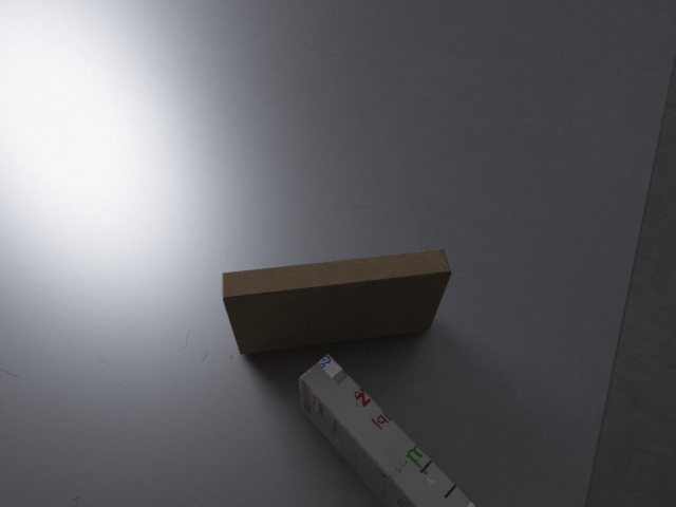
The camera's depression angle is 53°.
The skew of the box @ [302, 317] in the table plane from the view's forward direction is 79°.
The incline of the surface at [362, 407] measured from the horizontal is 0°.
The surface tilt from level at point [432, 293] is 90°.
